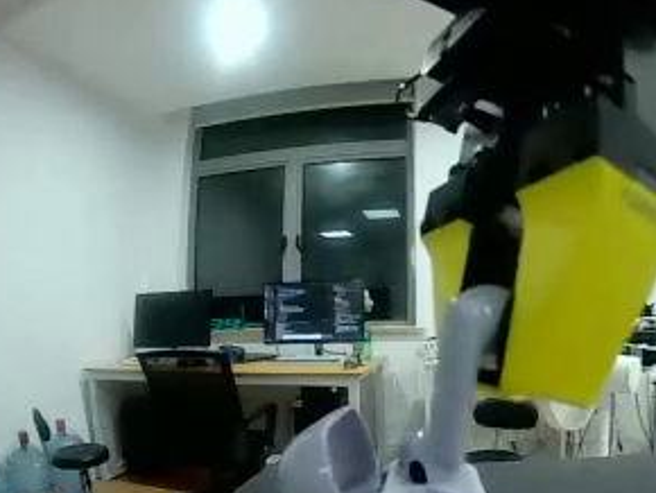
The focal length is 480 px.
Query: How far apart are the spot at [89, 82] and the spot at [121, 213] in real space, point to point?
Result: Approximately 0.9 meters.
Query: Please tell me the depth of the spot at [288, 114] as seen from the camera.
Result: The camera is 3.4 meters from the spot at [288, 114].
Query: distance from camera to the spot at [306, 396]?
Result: Close to 2.4 meters.
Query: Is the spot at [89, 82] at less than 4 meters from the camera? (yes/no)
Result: Yes.
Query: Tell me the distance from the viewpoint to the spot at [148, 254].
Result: Approximately 3.2 meters.
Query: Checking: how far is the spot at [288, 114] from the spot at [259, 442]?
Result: I get 2.4 meters.
